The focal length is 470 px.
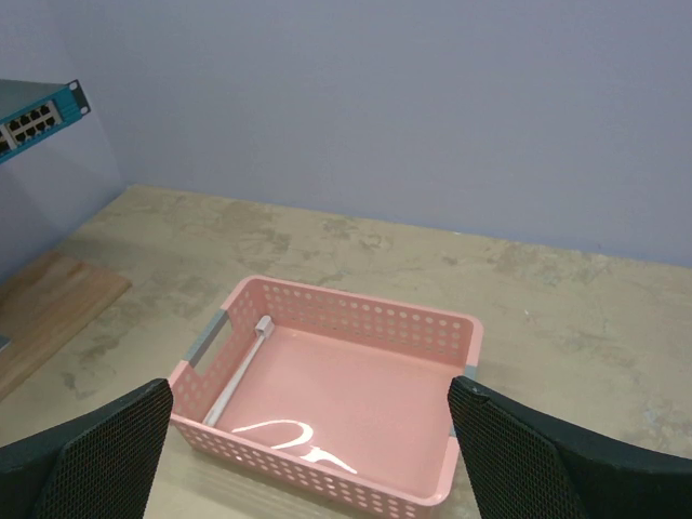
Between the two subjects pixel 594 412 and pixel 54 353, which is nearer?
pixel 594 412

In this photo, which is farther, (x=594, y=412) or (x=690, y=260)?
(x=690, y=260)

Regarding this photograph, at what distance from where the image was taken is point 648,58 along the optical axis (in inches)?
20.90

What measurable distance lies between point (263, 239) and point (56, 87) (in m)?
0.370

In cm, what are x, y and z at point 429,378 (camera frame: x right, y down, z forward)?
(9.6, 13.9, 55.0)

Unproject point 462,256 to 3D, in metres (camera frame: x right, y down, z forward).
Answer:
(0.172, -0.004, 0.712)

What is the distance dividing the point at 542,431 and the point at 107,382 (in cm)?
62.4

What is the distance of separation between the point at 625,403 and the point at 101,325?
2.230 feet

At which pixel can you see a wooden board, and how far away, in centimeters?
[40, 308], 69.8 centimeters

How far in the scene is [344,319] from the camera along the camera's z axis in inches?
22.65

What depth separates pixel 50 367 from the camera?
620mm

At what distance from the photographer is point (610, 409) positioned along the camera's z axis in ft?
1.651

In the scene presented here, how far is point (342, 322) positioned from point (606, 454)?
507 mm

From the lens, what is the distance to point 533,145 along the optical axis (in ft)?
2.083

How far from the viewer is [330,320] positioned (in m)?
0.587

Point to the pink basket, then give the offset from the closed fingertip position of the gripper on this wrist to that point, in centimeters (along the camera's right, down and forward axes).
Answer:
(391,324), offset (6.4, 3.8, 40.6)

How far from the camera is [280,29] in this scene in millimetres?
668

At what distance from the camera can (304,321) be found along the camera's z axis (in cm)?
60.8

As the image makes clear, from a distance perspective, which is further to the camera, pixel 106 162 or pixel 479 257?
pixel 106 162
